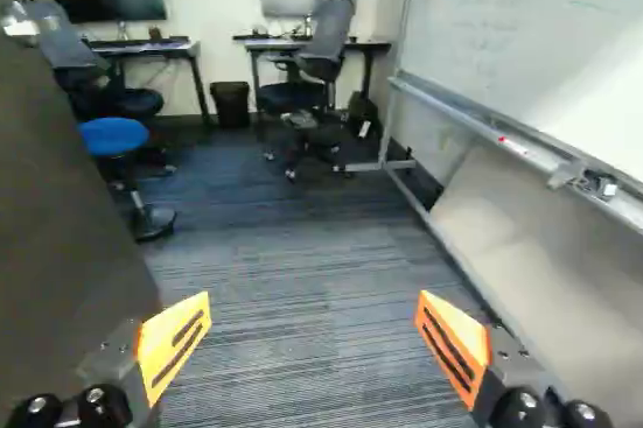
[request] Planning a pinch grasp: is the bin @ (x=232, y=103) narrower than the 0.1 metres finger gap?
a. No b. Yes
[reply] a. No
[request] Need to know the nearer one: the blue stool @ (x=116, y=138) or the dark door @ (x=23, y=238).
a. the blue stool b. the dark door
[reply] b. the dark door
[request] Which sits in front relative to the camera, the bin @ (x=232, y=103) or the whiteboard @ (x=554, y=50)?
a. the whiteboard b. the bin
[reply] a. the whiteboard
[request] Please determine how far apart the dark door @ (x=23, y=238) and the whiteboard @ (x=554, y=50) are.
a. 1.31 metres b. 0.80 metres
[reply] a. 1.31 metres
